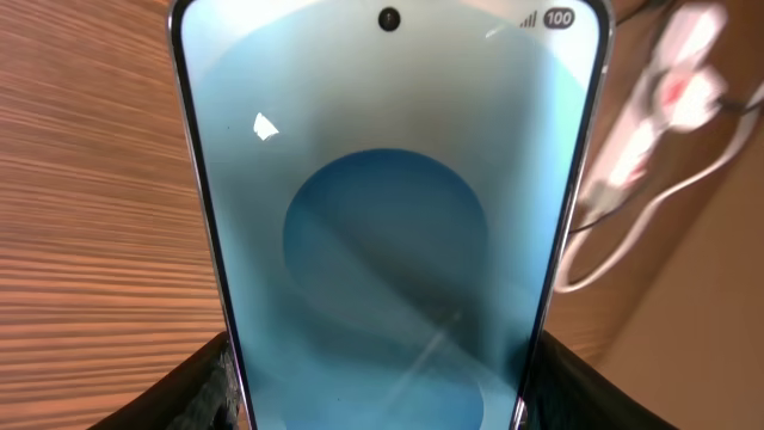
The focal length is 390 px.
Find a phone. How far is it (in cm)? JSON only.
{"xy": [388, 114], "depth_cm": 6.6}
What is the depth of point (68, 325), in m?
0.202
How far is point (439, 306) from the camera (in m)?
0.081
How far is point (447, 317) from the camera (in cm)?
8.2
